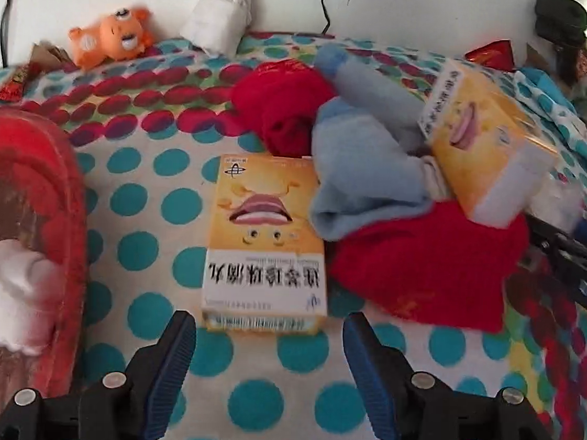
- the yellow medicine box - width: 5 centimetres
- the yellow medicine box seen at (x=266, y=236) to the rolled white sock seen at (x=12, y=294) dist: 12 centimetres
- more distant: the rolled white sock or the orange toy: the orange toy
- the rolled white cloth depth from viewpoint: 24 centimetres
